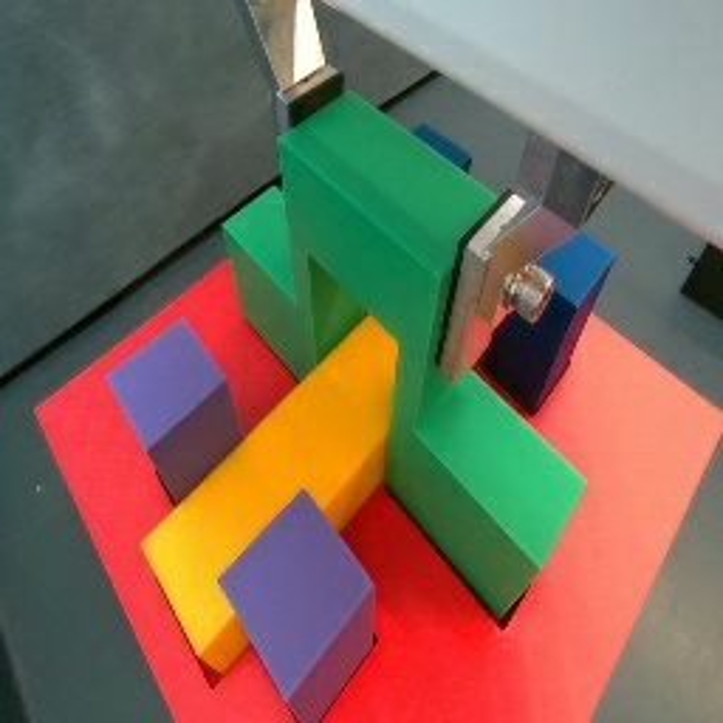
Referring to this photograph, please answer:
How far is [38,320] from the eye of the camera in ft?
0.943

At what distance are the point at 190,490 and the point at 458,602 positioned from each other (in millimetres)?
105

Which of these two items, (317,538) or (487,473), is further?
(487,473)

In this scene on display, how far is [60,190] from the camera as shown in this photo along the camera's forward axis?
29.1 cm

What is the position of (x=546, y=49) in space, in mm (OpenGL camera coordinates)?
(27, 33, -60)

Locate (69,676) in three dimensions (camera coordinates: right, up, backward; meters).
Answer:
(-0.132, -0.109, -0.203)

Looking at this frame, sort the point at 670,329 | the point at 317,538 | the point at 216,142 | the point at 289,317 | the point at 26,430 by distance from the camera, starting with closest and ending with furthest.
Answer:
the point at 317,538 → the point at 289,317 → the point at 26,430 → the point at 670,329 → the point at 216,142

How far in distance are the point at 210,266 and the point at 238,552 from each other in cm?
22.0

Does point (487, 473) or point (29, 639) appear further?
point (29, 639)

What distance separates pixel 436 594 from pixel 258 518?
0.231 feet

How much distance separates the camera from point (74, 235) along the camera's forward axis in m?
0.296

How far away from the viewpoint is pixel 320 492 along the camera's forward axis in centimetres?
15.7

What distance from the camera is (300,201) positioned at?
149 millimetres

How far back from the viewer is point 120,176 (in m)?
0.309

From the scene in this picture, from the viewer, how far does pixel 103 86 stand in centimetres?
30.2

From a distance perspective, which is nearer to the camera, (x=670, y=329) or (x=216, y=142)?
(x=670, y=329)

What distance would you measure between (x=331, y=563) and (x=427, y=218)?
76mm

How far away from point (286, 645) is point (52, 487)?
209 millimetres

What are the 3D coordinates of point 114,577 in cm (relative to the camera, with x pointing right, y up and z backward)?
(-9.3, -6.2, -17.0)

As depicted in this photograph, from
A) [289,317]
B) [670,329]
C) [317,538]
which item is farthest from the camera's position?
[670,329]

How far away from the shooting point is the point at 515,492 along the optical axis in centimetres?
15.0

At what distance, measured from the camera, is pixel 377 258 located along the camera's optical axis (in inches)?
5.12

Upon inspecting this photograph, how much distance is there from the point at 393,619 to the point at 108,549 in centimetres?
11.5
